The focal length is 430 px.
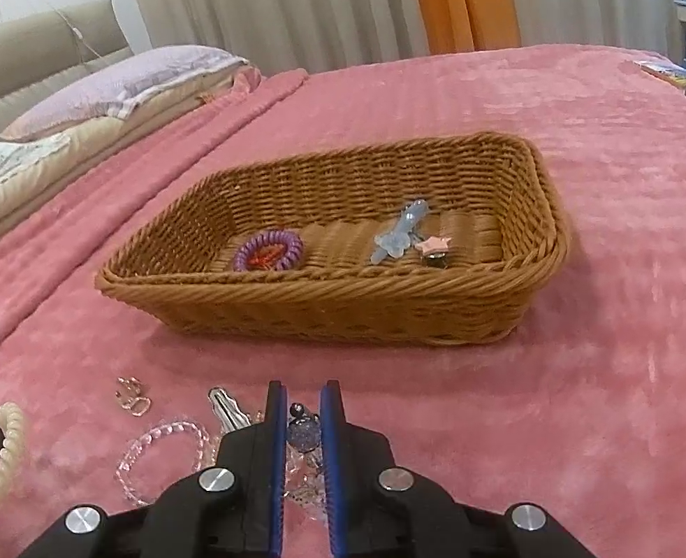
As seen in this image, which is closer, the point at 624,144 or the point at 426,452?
the point at 426,452

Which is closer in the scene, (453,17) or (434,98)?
(434,98)

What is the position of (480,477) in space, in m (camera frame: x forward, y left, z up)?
(0.157, -0.058, -0.080)

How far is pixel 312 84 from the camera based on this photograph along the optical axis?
1114mm

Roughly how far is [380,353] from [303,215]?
0.18 metres

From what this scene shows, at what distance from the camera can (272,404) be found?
0.348 ft

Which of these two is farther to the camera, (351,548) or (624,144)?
(624,144)

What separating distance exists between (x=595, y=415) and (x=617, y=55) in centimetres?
115.7

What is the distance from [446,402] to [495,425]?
0.089ft

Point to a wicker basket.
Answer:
(326,307)

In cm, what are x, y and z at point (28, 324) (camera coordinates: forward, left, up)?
(35.4, 32.1, -4.4)

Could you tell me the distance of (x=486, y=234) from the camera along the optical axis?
0.29 metres

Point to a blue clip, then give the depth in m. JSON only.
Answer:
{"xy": [400, 237], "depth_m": 0.280}

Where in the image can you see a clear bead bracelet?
(160,454)

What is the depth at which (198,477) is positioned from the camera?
0.08 m

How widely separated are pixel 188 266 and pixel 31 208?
0.48 metres

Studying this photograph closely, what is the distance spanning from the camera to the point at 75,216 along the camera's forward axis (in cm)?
56.3

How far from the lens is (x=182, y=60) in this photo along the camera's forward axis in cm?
107.6

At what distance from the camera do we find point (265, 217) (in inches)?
15.10

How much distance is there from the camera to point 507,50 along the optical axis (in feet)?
3.52

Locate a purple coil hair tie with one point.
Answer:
(267, 250)
